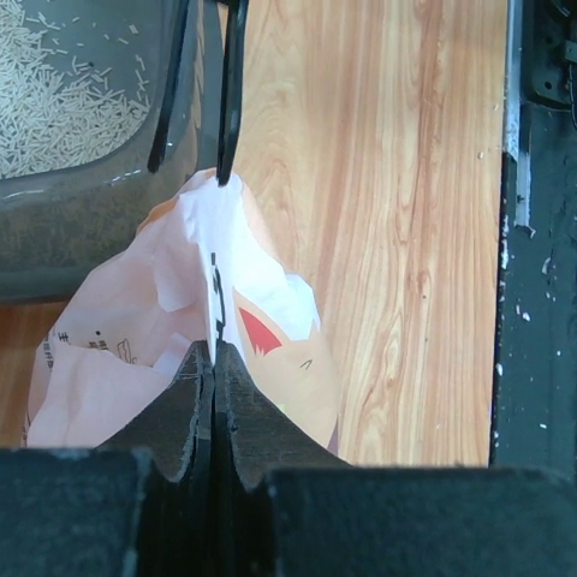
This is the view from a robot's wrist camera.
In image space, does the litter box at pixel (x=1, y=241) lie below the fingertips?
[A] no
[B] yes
A
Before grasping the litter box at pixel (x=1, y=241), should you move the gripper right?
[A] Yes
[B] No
B
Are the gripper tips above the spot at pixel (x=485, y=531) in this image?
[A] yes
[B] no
A
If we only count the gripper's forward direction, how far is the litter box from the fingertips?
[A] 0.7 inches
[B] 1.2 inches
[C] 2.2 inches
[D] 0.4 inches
C
